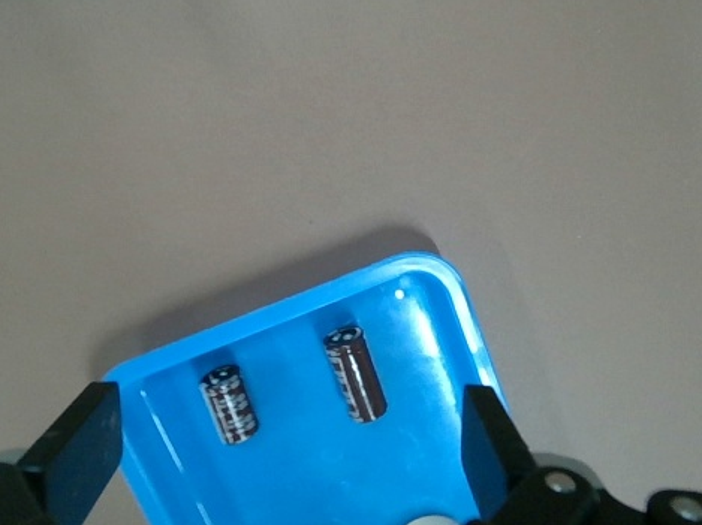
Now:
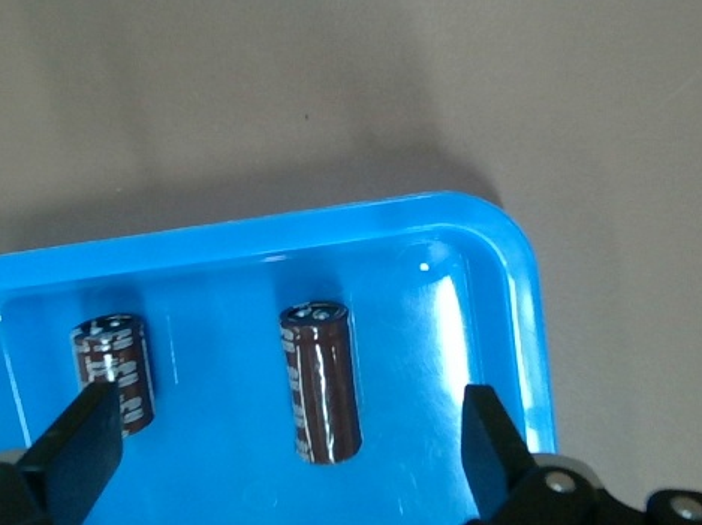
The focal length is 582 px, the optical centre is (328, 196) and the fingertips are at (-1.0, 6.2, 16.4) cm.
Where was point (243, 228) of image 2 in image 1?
[294, 302]
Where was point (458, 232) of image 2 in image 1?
[415, 271]
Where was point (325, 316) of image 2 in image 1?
[350, 336]
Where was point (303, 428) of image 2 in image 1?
[352, 404]
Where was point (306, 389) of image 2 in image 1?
[349, 381]
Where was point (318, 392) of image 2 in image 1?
[356, 381]
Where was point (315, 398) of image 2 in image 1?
[355, 385]
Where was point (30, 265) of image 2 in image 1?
[163, 355]
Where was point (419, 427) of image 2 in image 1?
[417, 385]
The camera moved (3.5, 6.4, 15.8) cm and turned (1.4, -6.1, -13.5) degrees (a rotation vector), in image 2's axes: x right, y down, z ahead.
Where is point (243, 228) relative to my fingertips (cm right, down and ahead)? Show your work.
Same point in image 1: (294, 302)
Lens distortion: small
Without the rotation = (294, 302) rotated by (-1.4, 6.1, 13.5) degrees = (330, 313)
Shift in x = 330 - 243 = 87 px
Pixels from centre = 330 - 328 = 2 px
Depth = (focal length * move right - pixels from centre * move ahead) / shift = (582 * 3.5 - 2 * 15.8) / 87 = (2037 - 31.6) / 87 = 2005.4 / 87 = 23.1 cm
Right of the camera = (x - centre x) * depth / focal length = (243 - 328) * 23.1 / 582 = -3.4 cm
Down from the camera = (y - centre y) * depth / focal length = (228 - 196) * 23.1 / 582 = 1.3 cm
Offset = (right, down, depth) - fingertips = (-3.4, 1.3, 23.1) - (-1.0, 6.2, 16.4) = (-2.4, -4.9, 6.7) cm
Between the fingers? no
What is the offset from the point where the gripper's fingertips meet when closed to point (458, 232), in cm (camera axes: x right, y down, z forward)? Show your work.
Same point in image 1: (415, 271)
Lens distortion: small
Without the rotation = (415, 271) rotated by (-1.4, 6.1, 13.5) degrees = (457, 313)
Shift in y = 313 - 232 = 81 px
Pixels from centre = 313 - 196 = 117 px
Depth = (focal length * move down - pixels from centre * move ahead) / shift = (582 * 6.4 - 117 * 15.8) / 81 = (3724.8 - 1848.6) / 81 = 1876.2 / 81 = 23.2 cm
Right of the camera = (x - centre x) * depth / focal length = (458 - 328) * 23.2 / 582 = 5.2 cm
Down from the camera = (y - centre y) * depth / focal length = (232 - 196) * 23.2 / 582 = 1.4 cm
Offset = (right, down, depth) - fingertips = (5.2, 1.4, 23.2) - (-1.0, 6.2, 16.4) = (6.2, -4.8, 6.8) cm
Between the fingers? no
